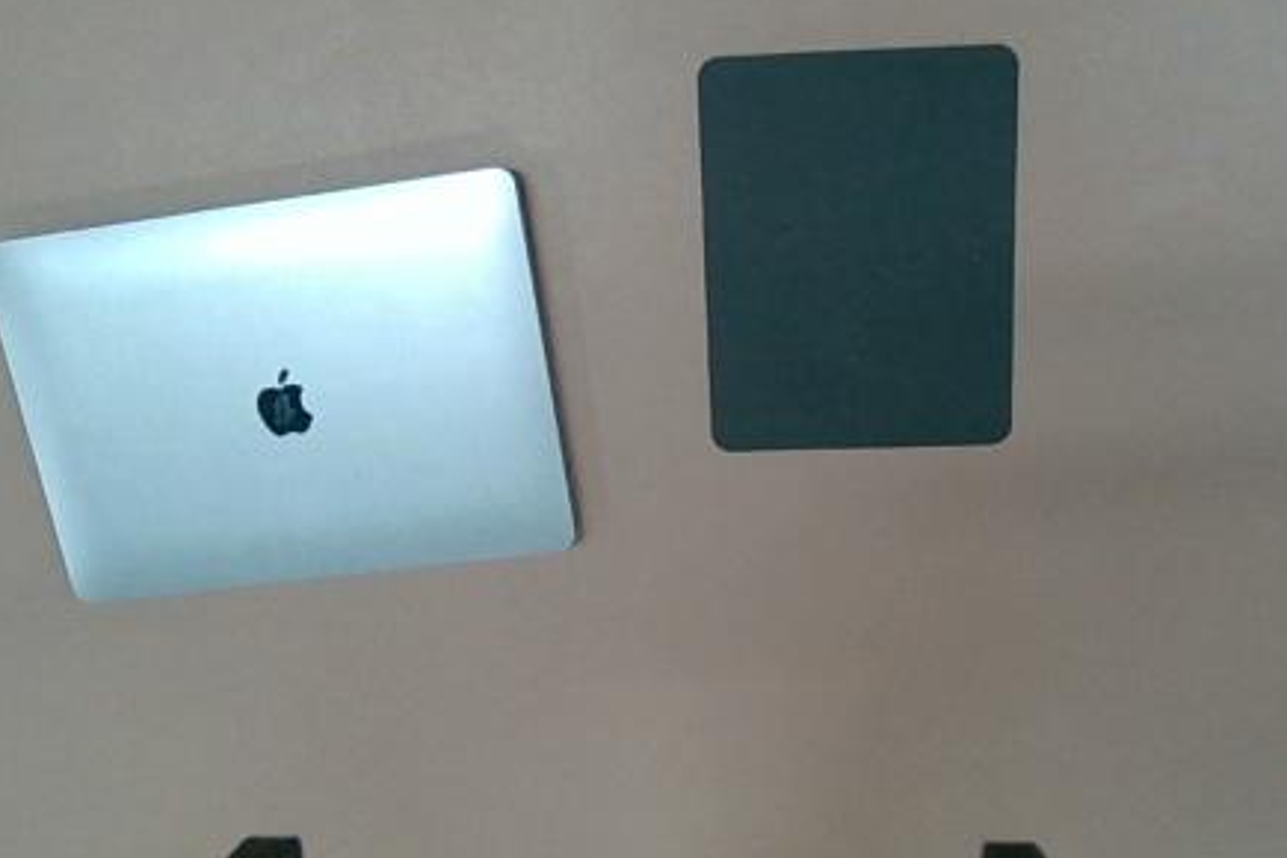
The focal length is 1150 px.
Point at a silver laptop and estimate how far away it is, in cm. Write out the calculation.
Position in the image: (285, 389)
Endpoints: (28, 433), (546, 356)
Apparent size = √((546 − 28)² + (433 − 356)²) = 524 px
Real size ≈ 30.7 cm
Distance from the camera = focal length × real size ÷ apparent size = 1150 × 30.7 ÷ 524 = 67.4 cm
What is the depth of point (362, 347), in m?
0.627
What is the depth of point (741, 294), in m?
0.618
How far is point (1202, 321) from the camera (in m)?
0.610
